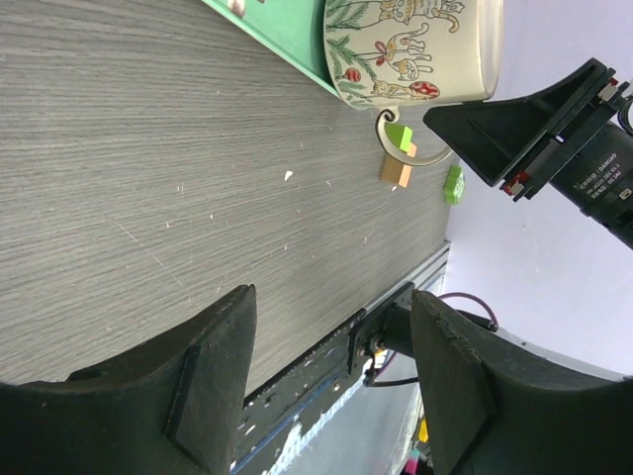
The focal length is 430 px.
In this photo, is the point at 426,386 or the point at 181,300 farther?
the point at 181,300

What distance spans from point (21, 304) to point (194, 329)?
14.6 centimetres

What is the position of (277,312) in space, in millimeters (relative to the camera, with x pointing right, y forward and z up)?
(-34, 384, -67)

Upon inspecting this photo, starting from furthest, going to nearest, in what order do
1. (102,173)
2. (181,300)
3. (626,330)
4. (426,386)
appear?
(626,330) → (181,300) → (102,173) → (426,386)

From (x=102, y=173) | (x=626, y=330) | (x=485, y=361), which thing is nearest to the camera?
(x=485, y=361)

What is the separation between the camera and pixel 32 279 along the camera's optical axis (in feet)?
0.661

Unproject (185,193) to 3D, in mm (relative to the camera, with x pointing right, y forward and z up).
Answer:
(-79, 262, 26)

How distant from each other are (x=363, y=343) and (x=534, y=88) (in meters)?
0.504

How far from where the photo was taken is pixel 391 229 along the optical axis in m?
0.564

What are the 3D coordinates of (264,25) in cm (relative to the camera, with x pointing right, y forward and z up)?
(-3.3, 27.6, 13.6)

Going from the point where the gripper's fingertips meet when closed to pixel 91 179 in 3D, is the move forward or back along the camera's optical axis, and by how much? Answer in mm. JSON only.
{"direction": "forward", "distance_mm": 63}

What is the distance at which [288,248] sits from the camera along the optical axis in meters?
0.371

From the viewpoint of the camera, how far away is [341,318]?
504mm

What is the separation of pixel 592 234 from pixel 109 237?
740 millimetres

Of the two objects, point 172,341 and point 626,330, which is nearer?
point 172,341

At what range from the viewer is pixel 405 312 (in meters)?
0.608

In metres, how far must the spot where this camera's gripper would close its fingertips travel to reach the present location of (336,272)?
0.314

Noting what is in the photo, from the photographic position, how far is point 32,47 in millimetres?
178

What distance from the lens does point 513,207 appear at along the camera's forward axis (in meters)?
0.755

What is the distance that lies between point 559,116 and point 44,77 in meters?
0.282

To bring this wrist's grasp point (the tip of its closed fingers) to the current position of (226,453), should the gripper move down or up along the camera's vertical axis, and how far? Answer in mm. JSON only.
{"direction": "down", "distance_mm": 35}

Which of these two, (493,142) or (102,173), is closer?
(102,173)

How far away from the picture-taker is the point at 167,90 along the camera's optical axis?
9.22 inches

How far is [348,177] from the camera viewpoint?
1.409ft

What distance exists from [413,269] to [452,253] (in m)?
0.184

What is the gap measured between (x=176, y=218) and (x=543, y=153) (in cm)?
24.1

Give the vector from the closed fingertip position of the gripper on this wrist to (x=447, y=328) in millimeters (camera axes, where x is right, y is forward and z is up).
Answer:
(25, -51, -2)
